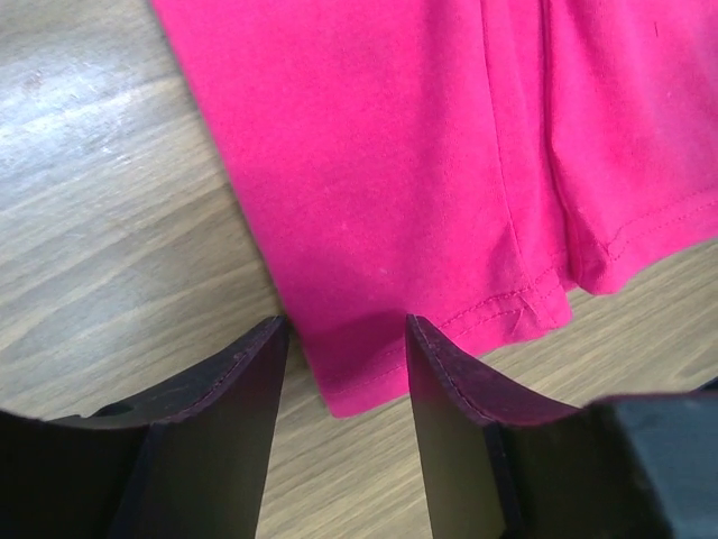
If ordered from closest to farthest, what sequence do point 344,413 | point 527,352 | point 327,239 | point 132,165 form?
1. point 132,165
2. point 327,239
3. point 344,413
4. point 527,352

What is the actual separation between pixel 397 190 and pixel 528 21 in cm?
6.8

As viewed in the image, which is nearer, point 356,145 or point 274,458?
point 356,145

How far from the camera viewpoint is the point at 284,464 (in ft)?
0.566

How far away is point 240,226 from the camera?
0.448ft

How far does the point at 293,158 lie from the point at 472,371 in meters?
0.081

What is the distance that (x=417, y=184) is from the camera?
146mm

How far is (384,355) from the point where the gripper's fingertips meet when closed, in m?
0.024

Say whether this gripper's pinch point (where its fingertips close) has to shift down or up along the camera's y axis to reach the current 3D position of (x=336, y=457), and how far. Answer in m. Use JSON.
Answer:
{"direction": "down", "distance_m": 0.058}

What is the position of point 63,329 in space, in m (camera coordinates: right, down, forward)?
(-0.090, 0.016, 0.131)

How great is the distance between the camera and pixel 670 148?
6.65 inches

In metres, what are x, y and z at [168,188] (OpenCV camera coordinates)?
(-0.056, -0.025, 0.126)

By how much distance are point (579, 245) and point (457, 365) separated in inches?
3.88

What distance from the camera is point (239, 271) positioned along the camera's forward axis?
14.1 centimetres

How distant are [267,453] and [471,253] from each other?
0.095 m

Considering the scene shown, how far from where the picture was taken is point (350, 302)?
15.3cm

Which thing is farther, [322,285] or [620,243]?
[620,243]

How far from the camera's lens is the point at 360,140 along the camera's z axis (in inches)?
5.39

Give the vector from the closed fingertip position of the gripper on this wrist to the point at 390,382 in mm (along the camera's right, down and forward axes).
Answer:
(17, 24, 17)

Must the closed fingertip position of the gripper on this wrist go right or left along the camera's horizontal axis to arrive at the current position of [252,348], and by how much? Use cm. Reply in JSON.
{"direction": "left", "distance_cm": 2.2}

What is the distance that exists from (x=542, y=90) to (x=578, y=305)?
9.3 cm

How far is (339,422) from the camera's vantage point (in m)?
0.174

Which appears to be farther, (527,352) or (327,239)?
(527,352)

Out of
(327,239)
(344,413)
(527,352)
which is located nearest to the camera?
(327,239)

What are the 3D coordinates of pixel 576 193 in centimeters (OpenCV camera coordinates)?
(7.8, -3.0, 16.0)

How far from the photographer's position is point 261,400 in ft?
0.380
